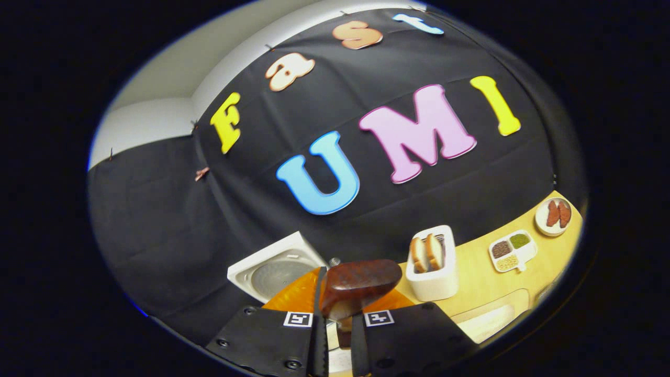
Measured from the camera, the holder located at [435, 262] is 11.9 inches away.
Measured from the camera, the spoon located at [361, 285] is 2.4 inches away.
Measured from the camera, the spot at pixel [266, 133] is 23.7 inches away.
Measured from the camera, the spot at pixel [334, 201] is 25.5 inches away.
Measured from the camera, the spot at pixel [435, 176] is 20.1 inches away.
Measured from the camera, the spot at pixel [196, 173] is 28.4 inches away.
